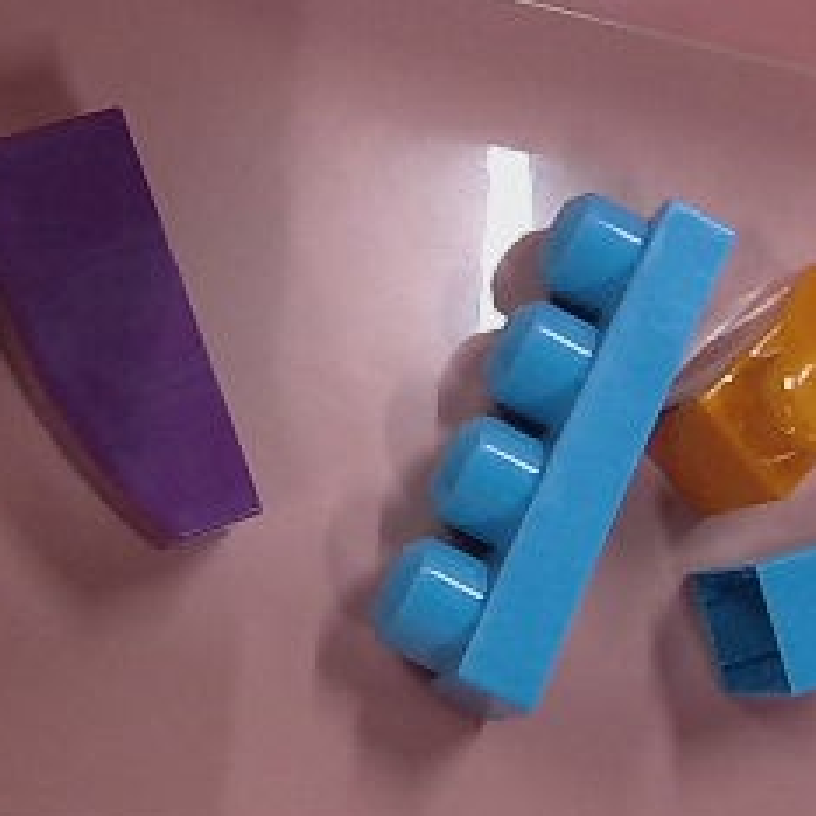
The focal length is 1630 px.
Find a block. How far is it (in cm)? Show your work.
Pixel: (530, 488)
Opposite edges: (441, 690), (639, 219)
Span in the image = sqrt((639 - 441)**2 + (690 - 219)**2) = 511 px
Physical span ~ 12.1 cm
Depth = focal length * physical span / span in the image = 1630 * 12.1 / 511 = 38.6 cm
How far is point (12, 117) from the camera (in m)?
0.380
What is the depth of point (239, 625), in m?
0.371
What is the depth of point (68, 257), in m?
0.343
